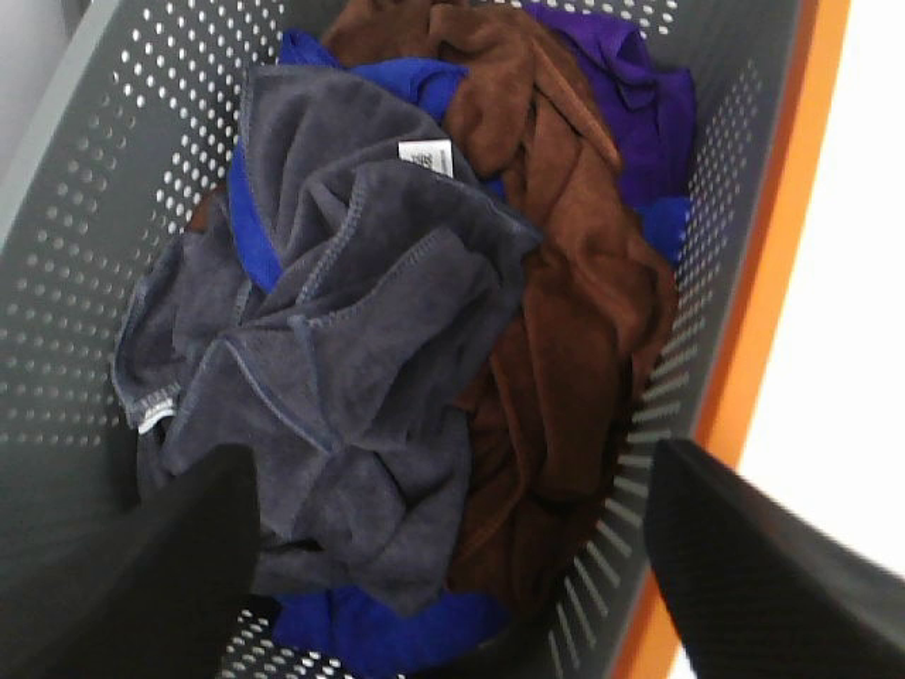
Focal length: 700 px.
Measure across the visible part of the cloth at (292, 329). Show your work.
Real span ≈ 17.2 cm
Opposite edges: (139, 286), (469, 379)
Span in pixels = √((469 − 139)² + (379 − 286)²) = 343 px
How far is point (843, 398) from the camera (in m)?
0.370
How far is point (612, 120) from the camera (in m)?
0.385
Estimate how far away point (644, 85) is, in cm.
38.2
